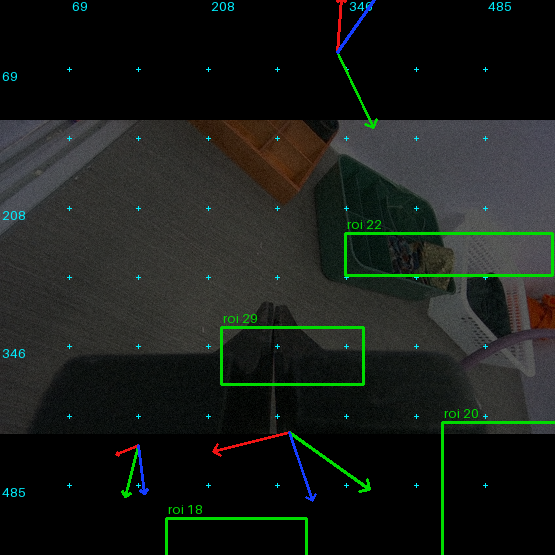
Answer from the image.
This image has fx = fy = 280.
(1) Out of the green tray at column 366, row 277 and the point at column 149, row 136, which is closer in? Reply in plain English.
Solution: The green tray at column 366, row 277 and the point at column 149, row 136 differ in depth, and the closer of them is the point at column 149, row 136.
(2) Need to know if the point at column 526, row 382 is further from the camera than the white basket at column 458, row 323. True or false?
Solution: True
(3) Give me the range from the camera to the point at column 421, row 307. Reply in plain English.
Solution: In camera coordinates, the point at column 421, row 307 has a depth of 25.0 inches.
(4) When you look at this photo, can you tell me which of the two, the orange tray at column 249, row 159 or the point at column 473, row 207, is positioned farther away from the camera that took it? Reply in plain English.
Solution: Of the orange tray at column 249, row 159 and the point at column 473, row 207, the camera is farther from the point at column 473, row 207.
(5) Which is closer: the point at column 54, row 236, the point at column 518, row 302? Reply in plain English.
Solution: Of the point at column 54, row 236 and the point at column 518, row 302, the camera is closer to the point at column 54, row 236.
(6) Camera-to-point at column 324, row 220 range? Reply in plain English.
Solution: In this image, the depth of the point at column 324, row 220 is roughly 20.3 inches.
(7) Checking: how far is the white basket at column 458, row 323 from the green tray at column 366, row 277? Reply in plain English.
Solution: The actual distance between the white basket at column 458, row 323 and the green tray at column 366, row 277 is close to 10.7 inches.
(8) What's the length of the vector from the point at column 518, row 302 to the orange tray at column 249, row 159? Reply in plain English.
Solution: The distance from the point at column 518, row 302 to the orange tray at column 249, row 159 is 29.8 inches.
